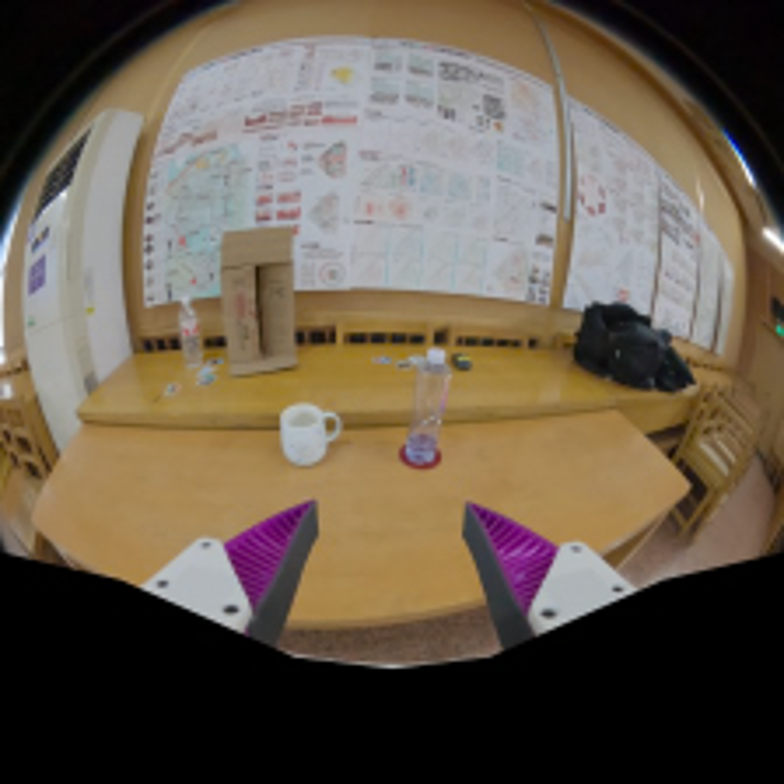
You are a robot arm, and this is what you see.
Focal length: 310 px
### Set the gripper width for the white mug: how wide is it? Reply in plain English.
About 9.3 cm, judging by the image.

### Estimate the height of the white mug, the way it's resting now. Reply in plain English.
It stands 9.7 cm high.

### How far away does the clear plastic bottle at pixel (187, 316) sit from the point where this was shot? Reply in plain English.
Estimated at 75.2 cm.

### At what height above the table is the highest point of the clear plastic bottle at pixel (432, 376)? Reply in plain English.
Its top is 23.0 cm up.

